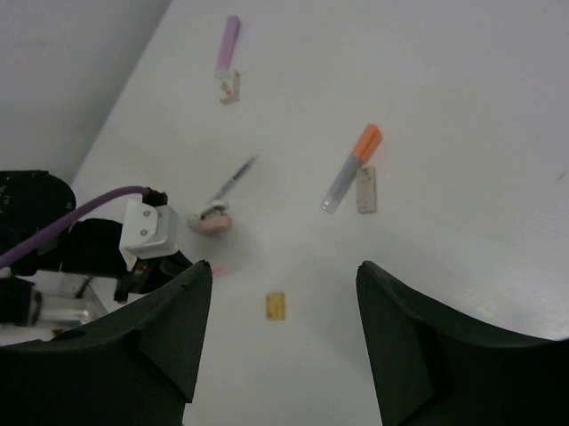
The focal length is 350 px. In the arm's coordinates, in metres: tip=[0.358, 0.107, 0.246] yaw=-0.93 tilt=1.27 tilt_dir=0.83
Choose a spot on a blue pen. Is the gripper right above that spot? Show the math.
Blue pen: pixel (229, 184)
Going straight down, the gripper lands at: (422, 312)
Gap right in the picture ~ -0.253 m
Gap up in the picture ~ 0.205 m
Picture right, in the arm's axes = (cos(yaw), sin(yaw)) = (cos(-0.93), sin(-0.93)) = (0.598, -0.802)
Picture up, in the arm's axes = (-sin(yaw), cos(yaw)) = (0.802, 0.598)
Move = gap right * picture right + gap up * picture up = -0.253 * (0.598, -0.802) + 0.205 * (0.802, 0.598) = (0.013, 0.325) m
Goal = tip + move = (0.358, 0.107) + (0.013, 0.325) = (0.371, 0.432) m
Length of the move = sqrt(0.013**2 + 0.325**2) = 0.325 m
Lined up (within 0.02 m)? 0.325 >= 0.02, so no
